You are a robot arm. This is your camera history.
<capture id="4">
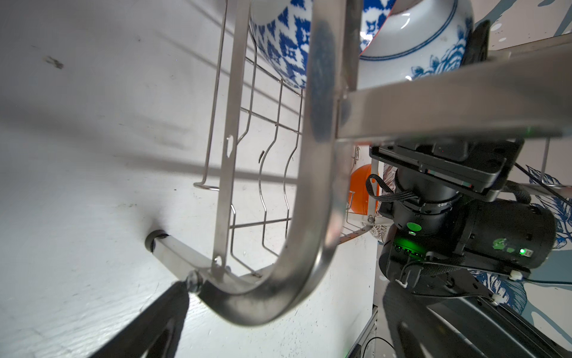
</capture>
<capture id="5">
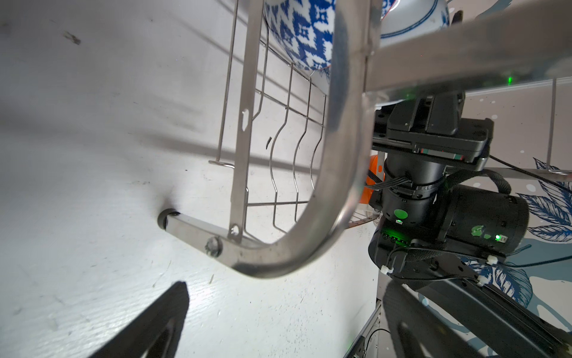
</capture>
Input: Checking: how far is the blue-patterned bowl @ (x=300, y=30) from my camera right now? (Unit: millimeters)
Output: 133 mm
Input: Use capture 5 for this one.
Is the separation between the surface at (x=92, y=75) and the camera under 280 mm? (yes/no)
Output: yes
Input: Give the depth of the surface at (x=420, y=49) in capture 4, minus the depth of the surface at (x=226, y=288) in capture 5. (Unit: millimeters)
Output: -90 mm
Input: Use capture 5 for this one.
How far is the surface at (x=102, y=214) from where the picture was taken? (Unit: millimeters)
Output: 129 mm
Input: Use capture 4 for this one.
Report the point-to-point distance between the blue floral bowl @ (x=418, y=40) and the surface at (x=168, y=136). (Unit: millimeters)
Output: 180 mm
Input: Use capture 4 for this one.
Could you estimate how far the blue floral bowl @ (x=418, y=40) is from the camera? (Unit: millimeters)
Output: 117 mm
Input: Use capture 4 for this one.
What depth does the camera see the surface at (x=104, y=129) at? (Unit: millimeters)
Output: 128 mm
